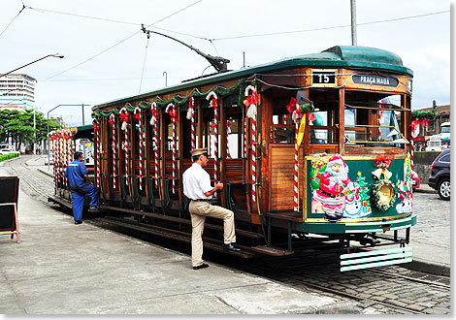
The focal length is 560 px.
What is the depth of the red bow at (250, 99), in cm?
817.2
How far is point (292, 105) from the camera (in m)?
7.754
